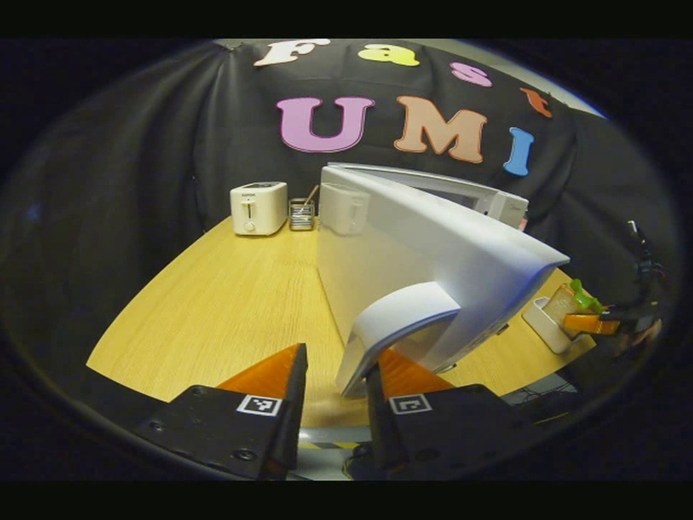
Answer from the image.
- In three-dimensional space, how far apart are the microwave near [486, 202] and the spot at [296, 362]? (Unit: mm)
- Estimated: 433 mm.
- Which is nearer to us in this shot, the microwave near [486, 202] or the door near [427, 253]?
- Looks like the door.
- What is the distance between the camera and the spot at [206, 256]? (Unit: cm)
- 44.6 cm, roughly.
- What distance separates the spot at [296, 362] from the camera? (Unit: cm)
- The spot at [296, 362] sits about 10.8 cm away.
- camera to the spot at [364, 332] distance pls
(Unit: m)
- 0.103 m, roughly.
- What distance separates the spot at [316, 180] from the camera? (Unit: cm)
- The camera is 74.4 cm from the spot at [316, 180].
